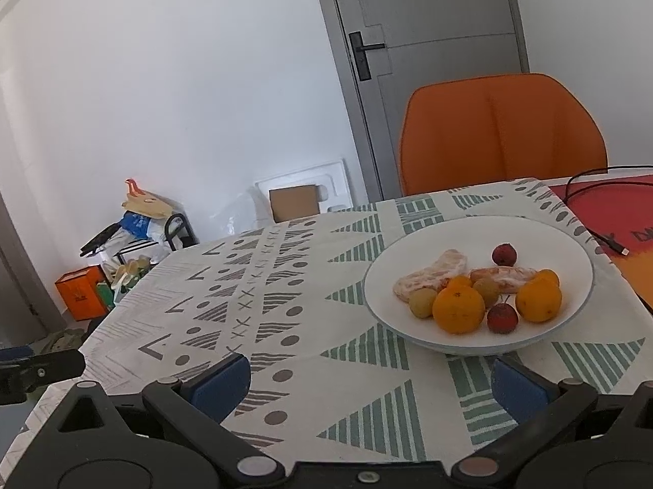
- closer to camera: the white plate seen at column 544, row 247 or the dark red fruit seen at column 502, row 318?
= dark red fruit
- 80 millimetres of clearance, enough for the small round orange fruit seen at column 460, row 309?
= Yes.
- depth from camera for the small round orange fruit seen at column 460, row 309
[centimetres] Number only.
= 28.6
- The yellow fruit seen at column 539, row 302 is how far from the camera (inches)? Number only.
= 10.7
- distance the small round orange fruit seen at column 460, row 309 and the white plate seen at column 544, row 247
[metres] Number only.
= 0.125
